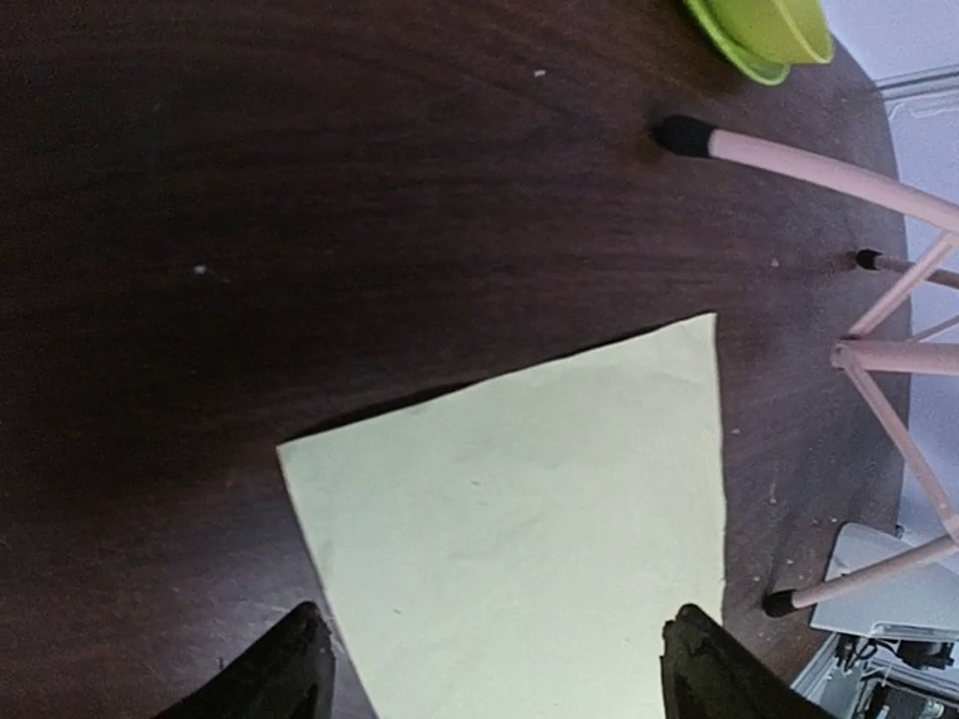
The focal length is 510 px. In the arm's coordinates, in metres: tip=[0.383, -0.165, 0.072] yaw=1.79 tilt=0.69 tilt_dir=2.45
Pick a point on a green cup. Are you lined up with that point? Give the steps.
Green cup: pixel (787, 30)
Going straight down, the gripper lands at: (379, 538)
Offset right in the image ≈ 0.197 m
Offset up in the image ≈ 0.241 m
Image right, in the arm's axes = (cos(yaw), sin(yaw)) = (cos(1.79), sin(1.79)) = (-0.217, 0.976)
Image up, in the arm's axes = (-sin(yaw), cos(yaw)) = (-0.976, -0.217)
Move = offset right × image right + offset up × image up = 0.197 × (-0.217, 0.976) + 0.241 × (-0.976, -0.217) = (-0.278, 0.140) m
Target = tip + move = (0.383, -0.165) + (-0.278, 0.140) = (0.105, -0.025) m
Distance to move = √((-0.278)² + 0.140²) = 0.311 m
Lined up (within 0.02 m)? 0.311 ≥ 0.02, so no
